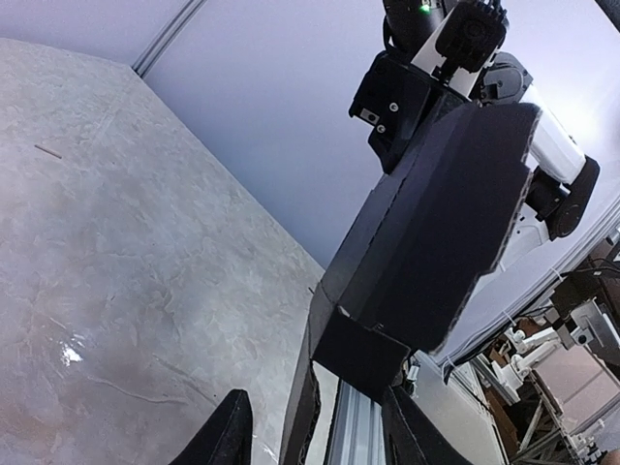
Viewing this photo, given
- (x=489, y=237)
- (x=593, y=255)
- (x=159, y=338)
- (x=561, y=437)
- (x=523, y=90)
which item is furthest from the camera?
(x=561, y=437)

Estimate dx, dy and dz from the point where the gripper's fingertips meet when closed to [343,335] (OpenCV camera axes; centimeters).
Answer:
(1.0, -1.5, 2.3)

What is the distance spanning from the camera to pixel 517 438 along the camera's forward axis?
8.819 ft

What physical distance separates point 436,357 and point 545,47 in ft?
2.467

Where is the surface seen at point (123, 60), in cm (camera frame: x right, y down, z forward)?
(-42.7, -39.3, 63.1)

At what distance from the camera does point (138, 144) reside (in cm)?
44.1

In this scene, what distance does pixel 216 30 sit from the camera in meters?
0.664

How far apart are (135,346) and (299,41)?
25.32 inches

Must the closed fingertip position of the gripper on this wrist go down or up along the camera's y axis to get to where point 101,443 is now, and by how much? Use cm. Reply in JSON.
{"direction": "down", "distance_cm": 7.8}

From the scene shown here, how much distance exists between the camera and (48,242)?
0.222m

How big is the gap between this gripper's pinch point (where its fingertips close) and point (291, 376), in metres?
0.281

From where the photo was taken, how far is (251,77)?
673 millimetres

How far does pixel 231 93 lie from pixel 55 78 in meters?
0.387

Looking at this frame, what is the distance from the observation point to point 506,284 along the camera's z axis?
2.253 feet

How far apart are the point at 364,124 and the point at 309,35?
8.83 inches

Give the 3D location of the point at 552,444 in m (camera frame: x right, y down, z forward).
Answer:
(2.498, 2.179, 2.437)

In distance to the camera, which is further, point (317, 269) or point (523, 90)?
point (317, 269)

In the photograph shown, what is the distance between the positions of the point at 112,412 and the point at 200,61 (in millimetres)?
731

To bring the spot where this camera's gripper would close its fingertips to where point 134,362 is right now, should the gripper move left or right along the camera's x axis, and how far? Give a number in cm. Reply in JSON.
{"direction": "left", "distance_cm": 13.3}

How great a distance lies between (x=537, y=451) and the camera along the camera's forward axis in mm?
2475

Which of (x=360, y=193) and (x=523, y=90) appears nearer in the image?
(x=523, y=90)

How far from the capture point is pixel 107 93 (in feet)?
1.531

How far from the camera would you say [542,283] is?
25.81 inches

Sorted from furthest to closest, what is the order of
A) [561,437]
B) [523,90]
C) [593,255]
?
[561,437] → [593,255] → [523,90]

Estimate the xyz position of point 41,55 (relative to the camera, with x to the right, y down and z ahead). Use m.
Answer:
(-0.424, -0.279, 0.368)

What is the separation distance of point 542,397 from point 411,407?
4162mm
